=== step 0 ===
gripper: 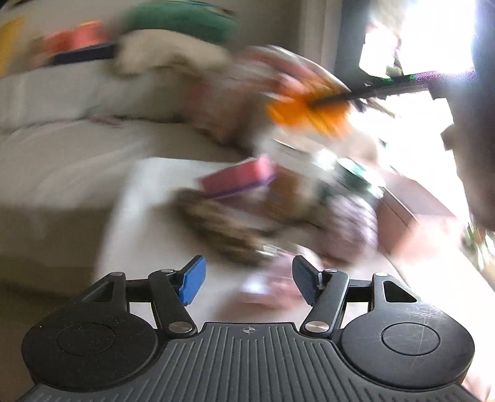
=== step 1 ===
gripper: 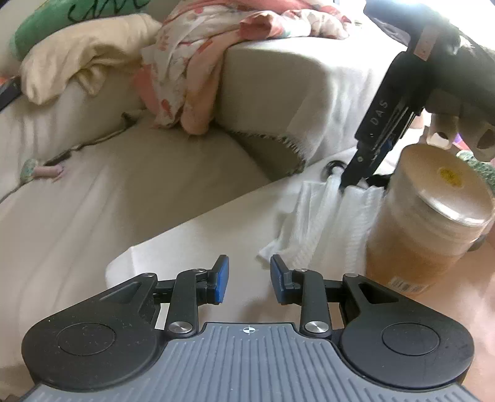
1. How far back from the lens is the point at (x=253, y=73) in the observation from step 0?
Approximately 60.9 cm.
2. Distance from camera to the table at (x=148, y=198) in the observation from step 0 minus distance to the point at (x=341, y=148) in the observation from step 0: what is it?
Approximately -20.0 cm.
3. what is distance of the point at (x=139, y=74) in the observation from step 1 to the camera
Approximately 51.7 cm.
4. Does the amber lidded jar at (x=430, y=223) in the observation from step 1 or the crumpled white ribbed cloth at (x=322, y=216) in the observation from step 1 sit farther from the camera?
The crumpled white ribbed cloth.
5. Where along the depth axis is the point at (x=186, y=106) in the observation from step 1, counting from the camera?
Approximately 43.6 cm.
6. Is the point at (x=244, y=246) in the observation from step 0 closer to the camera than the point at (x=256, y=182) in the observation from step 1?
Yes.
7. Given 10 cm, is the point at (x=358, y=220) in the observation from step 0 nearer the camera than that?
No.
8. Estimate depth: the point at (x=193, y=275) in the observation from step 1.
Approximately 9.3 cm.
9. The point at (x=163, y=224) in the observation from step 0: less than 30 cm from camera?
Yes.
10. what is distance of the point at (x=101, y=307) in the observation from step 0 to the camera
Approximately 6.1 cm.
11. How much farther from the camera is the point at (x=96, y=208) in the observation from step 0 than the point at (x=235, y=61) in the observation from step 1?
5.1 cm.
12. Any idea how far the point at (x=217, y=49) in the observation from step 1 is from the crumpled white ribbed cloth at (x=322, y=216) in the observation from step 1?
Approximately 35.4 cm.
